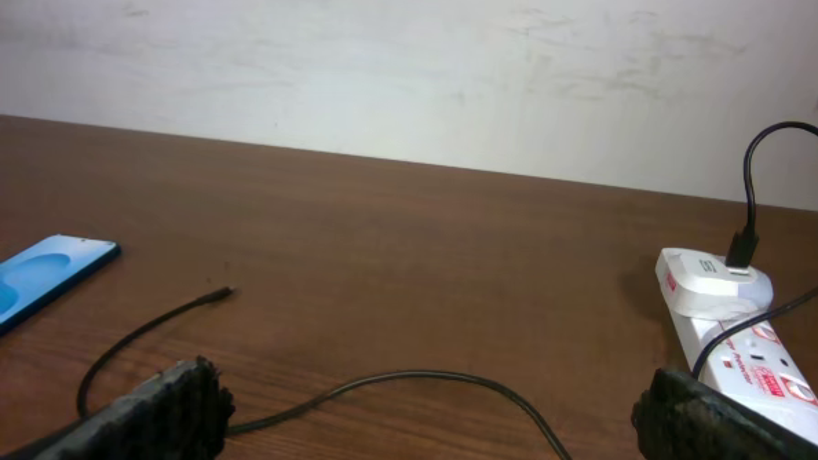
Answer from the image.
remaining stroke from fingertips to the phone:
0.25 m
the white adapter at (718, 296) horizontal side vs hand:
right
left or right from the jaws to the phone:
left
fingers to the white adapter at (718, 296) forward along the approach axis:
0.20 m
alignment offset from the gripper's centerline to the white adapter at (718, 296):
right by 0.20 m; down by 0.11 m
